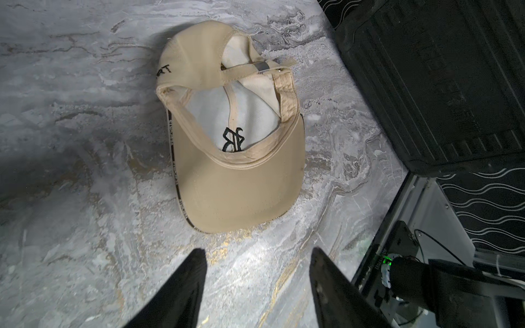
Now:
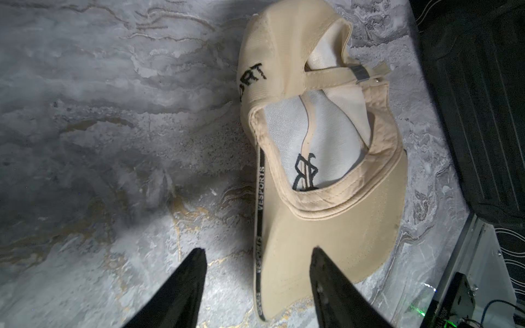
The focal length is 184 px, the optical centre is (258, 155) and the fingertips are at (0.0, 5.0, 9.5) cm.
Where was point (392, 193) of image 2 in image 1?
[295, 146]
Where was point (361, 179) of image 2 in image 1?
[276, 140]
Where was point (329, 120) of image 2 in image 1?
[250, 103]
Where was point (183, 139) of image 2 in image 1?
[136, 121]
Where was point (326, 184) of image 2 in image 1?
[249, 146]
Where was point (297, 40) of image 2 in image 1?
[207, 50]
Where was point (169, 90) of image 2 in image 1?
[125, 92]
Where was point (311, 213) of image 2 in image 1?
[234, 164]
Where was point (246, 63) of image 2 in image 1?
[160, 65]
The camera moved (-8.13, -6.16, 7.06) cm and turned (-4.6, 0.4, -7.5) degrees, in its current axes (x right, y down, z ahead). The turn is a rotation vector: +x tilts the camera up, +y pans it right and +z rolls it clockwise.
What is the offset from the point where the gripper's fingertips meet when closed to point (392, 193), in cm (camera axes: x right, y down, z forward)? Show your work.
Same point in image 1: (295, 146)
Lens distortion: small
Without the rotation = (295, 146) rotated by (4.6, -0.4, 7.5) degrees = (296, 136)
Parallax in x = 296 - 392 = -96 px
Pixels from centre = 296 - 258 = 38 px
Depth = (focal length · move right - pixels from centre · move ahead) / parallax = (184 · (-8.13) - 38 · 7.06) / (-96) = (-1495.92 - 268.28) / (-96) = -1764.2 / (-96) = 18.4 cm
Right of the camera ≈ 13.4 cm
Down from the camera ≈ 3.6 cm
From the fingertips = (right, down, depth) - fingertips = (13.4, 3.6, 18.4) - (0.0, 5.0, 9.5) = (13.4, -1.4, 8.9) cm
Between the fingers? no
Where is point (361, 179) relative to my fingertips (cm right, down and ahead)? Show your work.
Same point in image 1: (276, 140)
Lens distortion: small
Without the rotation = (276, 140) rotated by (4.6, -0.4, 7.5) degrees = (278, 127)
Parallax in x = 278 - 361 = -83 px
Pixels from centre = 278 - 258 = 20 px
Depth = (focal length · move right - pixels from centre · move ahead) / parallax = (184 · (-8.13) - 20 · 7.06) / (-83) = (-1495.92 - 141.2) / (-83) = -1637.12 / (-83) = 19.7 cm
Right of the camera = (x - centre x) · depth / focal length = (361 - 258) · 19.7 / 184 = 11.0 cm
Down from the camera = (y - centre y) · depth / focal length = (179 - 155) · 19.7 / 184 = 2.6 cm
From the fingertips = (right, down, depth) - fingertips = (11.0, 2.6, 19.7) - (0.0, 5.0, 9.5) = (11.0, -2.4, 10.2) cm
Between the fingers? no
